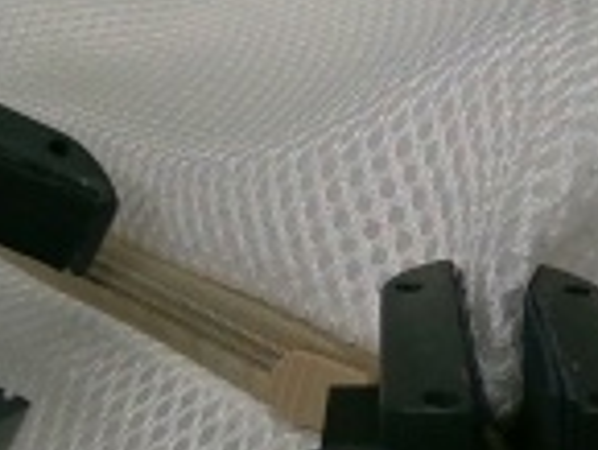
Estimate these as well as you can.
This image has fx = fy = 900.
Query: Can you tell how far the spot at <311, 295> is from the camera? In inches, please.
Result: Depth: 4.9 in.
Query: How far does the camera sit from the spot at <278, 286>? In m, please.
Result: Roughly 0.129 m from the viewpoint.
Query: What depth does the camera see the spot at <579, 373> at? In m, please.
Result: Estimated at 0.076 m.
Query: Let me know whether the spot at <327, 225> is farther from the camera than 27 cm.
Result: No
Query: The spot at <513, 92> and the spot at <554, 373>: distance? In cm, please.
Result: Straight line: 5.1 cm.
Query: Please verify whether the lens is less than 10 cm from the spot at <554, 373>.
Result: Yes
